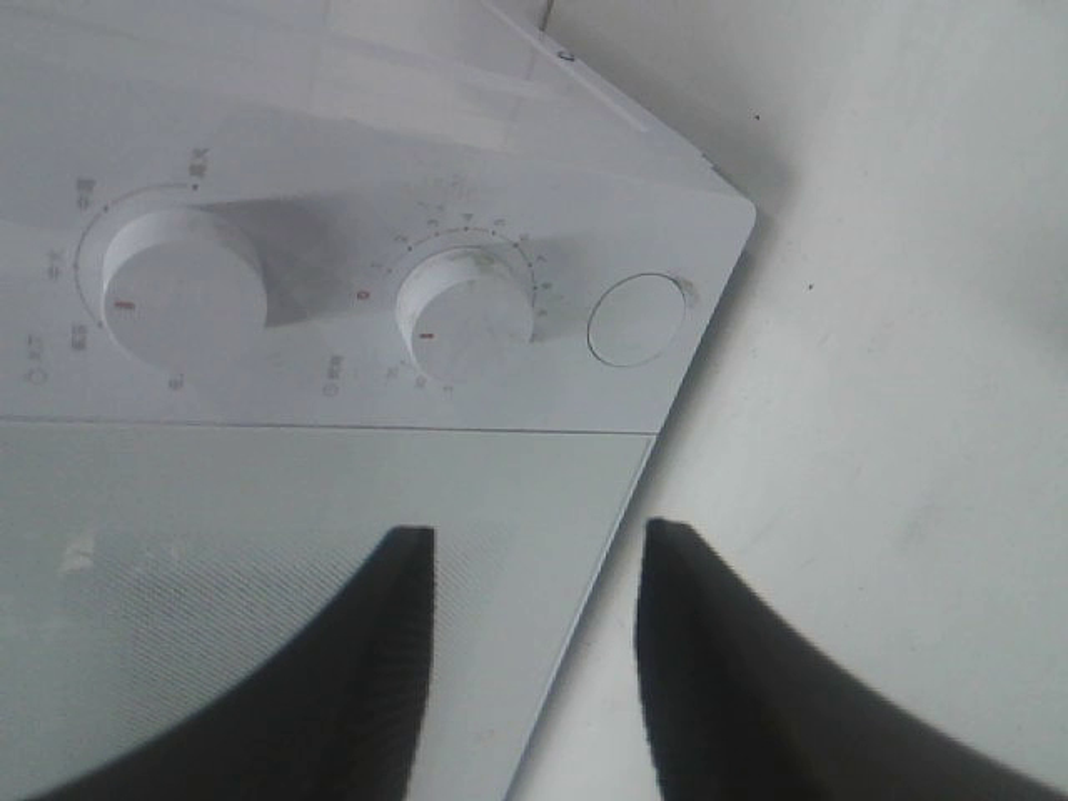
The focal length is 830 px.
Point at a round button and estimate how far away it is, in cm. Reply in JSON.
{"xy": [636, 321], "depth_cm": 27.2}
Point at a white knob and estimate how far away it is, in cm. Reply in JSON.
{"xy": [464, 312], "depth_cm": 22.8}
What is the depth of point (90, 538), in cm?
24.9
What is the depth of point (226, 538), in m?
0.268
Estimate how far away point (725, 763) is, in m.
0.080
